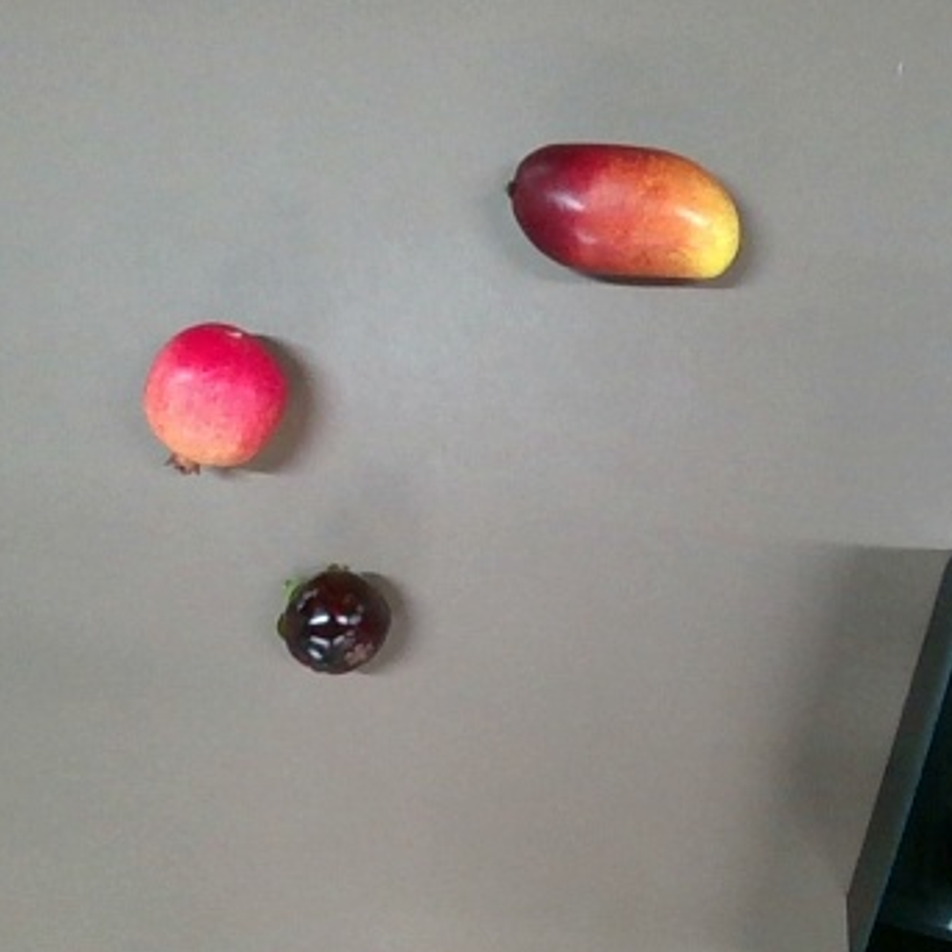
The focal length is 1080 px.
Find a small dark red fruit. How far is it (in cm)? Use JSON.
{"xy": [334, 625], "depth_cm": 60.5}
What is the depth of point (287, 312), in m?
0.633
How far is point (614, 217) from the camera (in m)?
0.542
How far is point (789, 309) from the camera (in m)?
0.587
